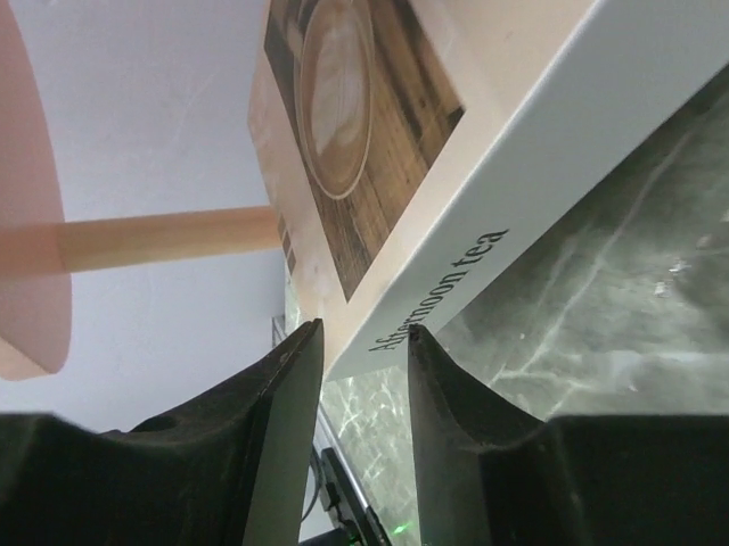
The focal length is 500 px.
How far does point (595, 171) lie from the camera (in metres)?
0.115

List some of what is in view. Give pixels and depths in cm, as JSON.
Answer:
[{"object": "white paperback", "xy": [391, 170], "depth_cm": 13.4}]

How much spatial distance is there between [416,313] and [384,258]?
1.29 inches

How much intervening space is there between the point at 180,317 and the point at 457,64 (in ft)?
1.774

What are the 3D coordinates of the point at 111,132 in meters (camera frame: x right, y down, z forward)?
(-0.230, -0.128, 0.453)

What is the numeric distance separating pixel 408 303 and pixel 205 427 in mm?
95

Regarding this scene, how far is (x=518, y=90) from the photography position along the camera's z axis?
0.089 metres

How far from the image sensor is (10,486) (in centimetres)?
3.2

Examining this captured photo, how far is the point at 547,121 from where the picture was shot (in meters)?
0.094

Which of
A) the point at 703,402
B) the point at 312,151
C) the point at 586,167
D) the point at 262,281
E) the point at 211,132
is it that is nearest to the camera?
the point at 586,167

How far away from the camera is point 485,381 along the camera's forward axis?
9.12 inches

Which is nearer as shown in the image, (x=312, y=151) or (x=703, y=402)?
(x=703, y=402)

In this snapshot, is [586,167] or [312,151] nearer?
[586,167]

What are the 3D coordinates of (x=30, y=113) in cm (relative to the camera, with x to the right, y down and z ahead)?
(-17.0, -8.1, 25.4)

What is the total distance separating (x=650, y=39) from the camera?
0.276 ft

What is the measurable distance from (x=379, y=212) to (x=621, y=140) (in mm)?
65

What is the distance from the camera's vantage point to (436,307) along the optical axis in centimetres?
16.9

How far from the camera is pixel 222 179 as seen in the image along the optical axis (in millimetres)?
513
